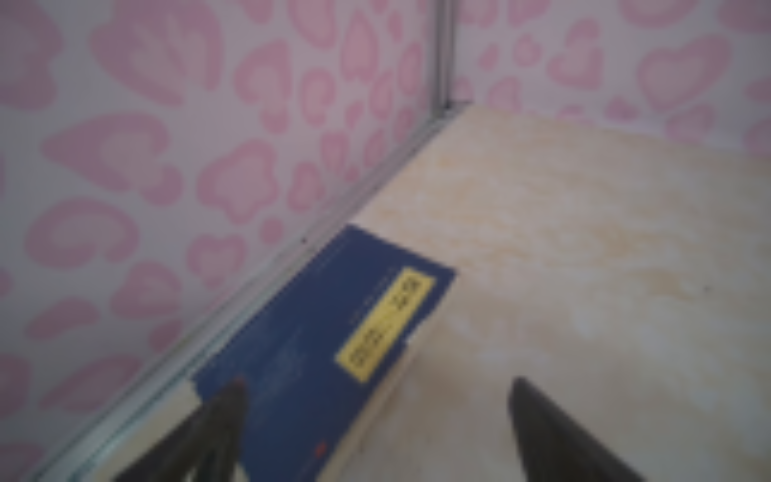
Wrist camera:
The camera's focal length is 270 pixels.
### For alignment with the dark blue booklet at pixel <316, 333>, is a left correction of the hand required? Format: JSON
{"result": true}

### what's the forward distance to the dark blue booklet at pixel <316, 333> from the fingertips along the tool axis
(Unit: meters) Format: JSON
{"result_m": 0.094}

